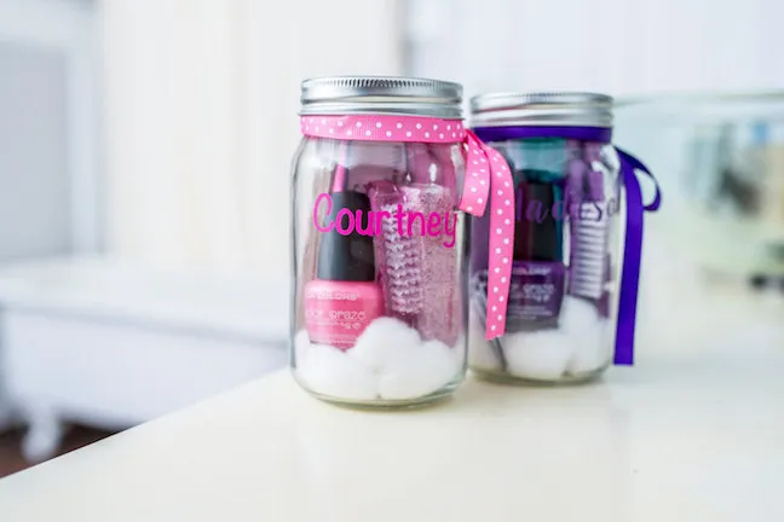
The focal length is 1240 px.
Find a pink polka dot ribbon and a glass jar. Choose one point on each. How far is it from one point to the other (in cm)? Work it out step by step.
Pink polka dot ribbon: at (474, 187), depth ≈ 51.5 cm
Glass jar: at (380, 242), depth ≈ 50.7 cm
Difference across the image ≈ 4.5 cm
Depth difference = 51.5 - 50.7 = 0.8 cm
Distance = √(difference across the image² + depth difference²) = √(4.5² + 0.8²) = 4.6 cm
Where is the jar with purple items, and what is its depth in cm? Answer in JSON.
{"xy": [558, 241], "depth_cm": 55.8}
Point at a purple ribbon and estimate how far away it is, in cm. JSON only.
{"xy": [630, 219], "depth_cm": 57.1}
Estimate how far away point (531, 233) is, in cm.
55.7
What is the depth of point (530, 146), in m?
0.561
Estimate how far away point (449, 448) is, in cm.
47.7
